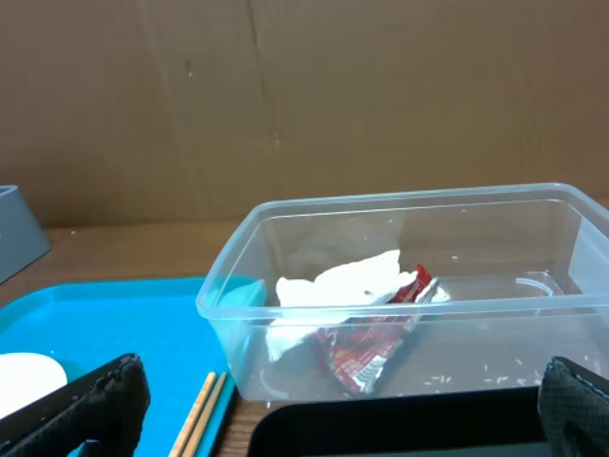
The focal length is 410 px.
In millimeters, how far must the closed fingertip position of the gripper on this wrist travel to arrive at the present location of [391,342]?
199

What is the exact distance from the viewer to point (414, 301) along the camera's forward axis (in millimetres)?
362

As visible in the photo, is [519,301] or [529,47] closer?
[519,301]

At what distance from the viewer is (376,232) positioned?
43.3cm

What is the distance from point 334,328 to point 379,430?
7.2cm

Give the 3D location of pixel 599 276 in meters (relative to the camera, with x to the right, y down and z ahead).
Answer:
(0.249, 0.040, 0.324)

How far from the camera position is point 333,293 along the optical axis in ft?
1.310

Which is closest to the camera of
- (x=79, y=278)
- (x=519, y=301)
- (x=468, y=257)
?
(x=519, y=301)

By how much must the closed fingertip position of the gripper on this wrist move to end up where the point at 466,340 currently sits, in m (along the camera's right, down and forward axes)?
(0.102, 0.042, 0.177)

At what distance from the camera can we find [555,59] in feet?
1.600

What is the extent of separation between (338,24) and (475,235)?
0.316 meters

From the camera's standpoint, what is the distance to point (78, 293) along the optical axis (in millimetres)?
514

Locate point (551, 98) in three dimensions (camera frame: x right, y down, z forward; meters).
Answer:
(0.324, -0.171, 0.509)

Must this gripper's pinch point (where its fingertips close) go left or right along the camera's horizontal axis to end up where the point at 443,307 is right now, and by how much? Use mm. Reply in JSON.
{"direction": "right", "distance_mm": 80}

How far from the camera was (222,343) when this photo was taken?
0.305 metres

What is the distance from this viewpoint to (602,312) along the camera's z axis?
24.6 cm

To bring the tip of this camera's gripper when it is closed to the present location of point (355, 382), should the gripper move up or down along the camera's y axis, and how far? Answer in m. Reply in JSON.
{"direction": "down", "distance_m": 0.081}

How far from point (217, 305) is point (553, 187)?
0.337 meters

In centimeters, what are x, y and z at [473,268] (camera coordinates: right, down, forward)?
(18.4, 4.3, 43.1)

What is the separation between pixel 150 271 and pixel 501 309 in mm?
448

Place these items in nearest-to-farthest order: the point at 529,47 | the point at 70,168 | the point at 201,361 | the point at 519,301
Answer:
the point at 519,301, the point at 201,361, the point at 529,47, the point at 70,168

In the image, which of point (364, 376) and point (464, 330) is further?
point (364, 376)

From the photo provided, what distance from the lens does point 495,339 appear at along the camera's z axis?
269 millimetres

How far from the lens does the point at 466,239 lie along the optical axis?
41.8 centimetres

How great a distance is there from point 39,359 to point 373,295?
0.306 meters

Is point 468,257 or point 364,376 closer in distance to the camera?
point 364,376

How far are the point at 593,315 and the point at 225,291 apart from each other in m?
0.259
